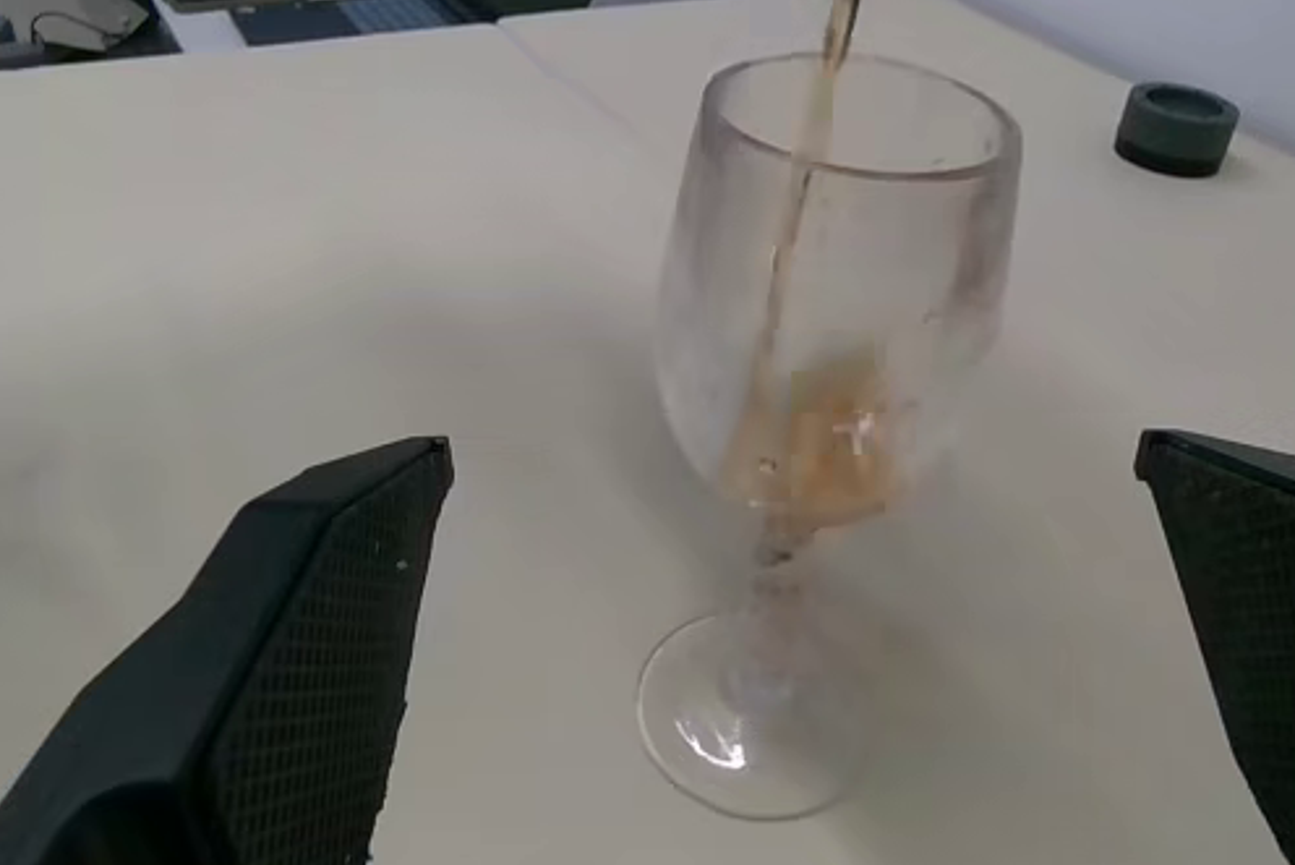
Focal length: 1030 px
How wide does the dark round lid at pixel column 1173, row 129 measure? Tell me briefly. Answer: 6.0 centimetres, roughly.
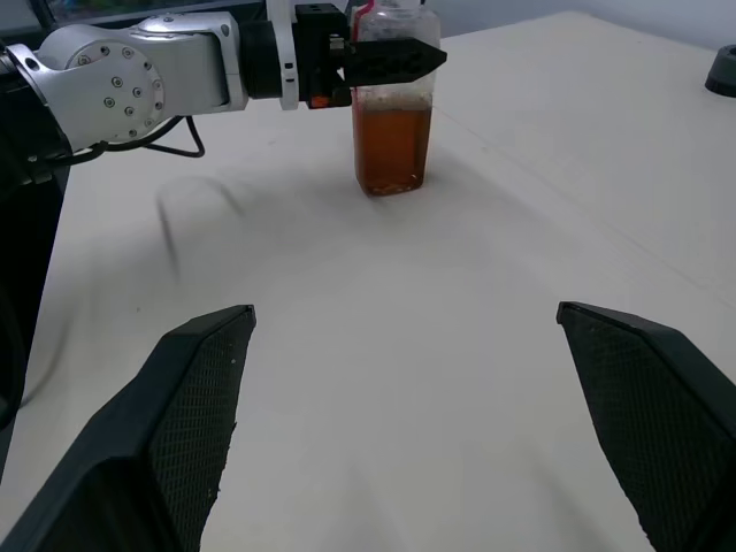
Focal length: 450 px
How wide does the drink at pixel column 392, row 137 measure? Tell me briefly. Answer: 5.8 centimetres, roughly.
